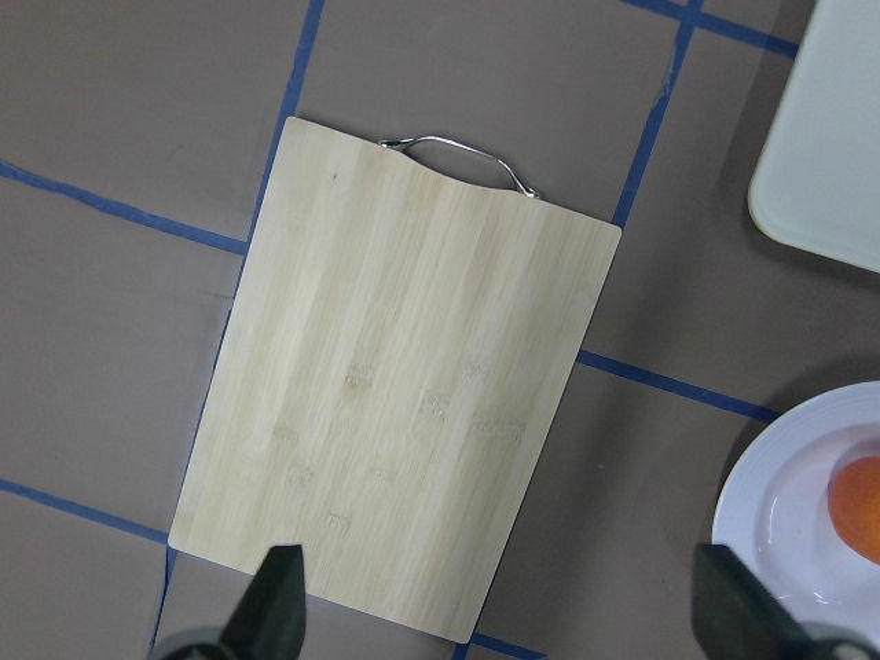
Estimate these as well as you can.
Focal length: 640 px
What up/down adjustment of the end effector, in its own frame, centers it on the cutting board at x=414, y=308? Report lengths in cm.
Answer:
Up 4 cm
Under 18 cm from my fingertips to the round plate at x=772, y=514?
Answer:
No
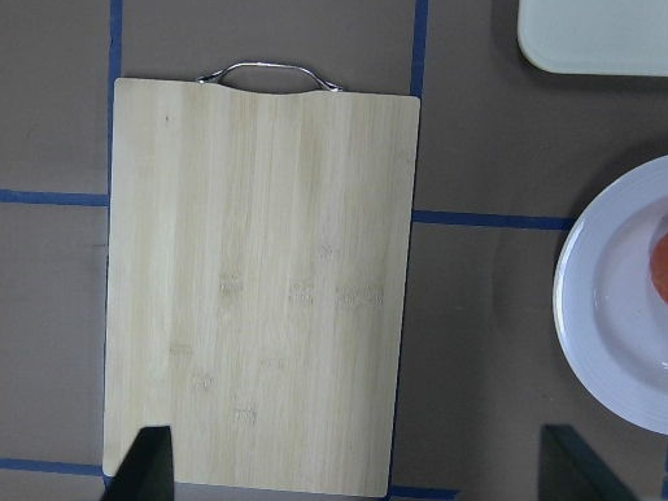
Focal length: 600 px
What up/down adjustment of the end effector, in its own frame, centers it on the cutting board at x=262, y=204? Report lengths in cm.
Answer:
Up 4 cm
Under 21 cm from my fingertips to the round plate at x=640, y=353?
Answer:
No
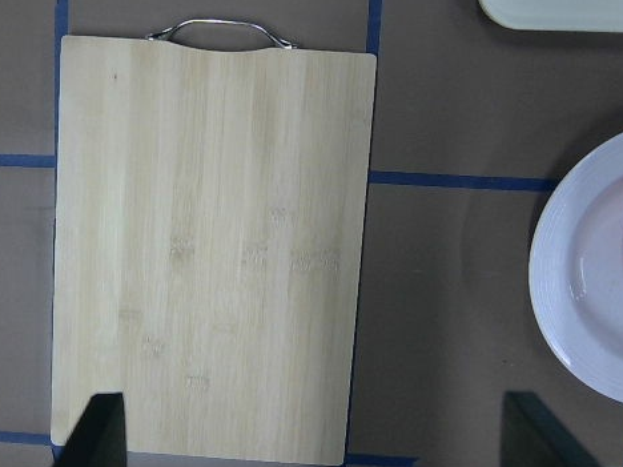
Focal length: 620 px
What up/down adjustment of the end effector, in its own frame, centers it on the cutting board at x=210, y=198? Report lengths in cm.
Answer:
Up 1 cm
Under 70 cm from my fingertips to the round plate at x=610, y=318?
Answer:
Yes
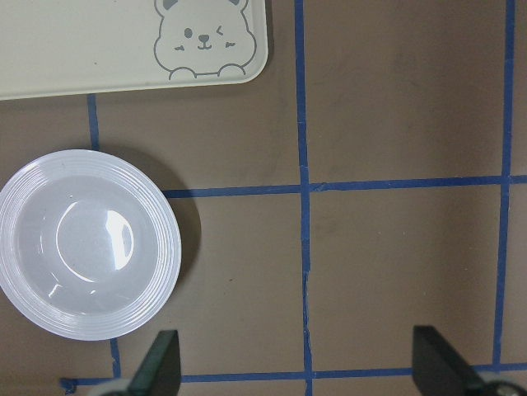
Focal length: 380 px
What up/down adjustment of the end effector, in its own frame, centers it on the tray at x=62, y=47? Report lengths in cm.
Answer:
Up 20 cm
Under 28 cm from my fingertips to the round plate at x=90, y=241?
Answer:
No
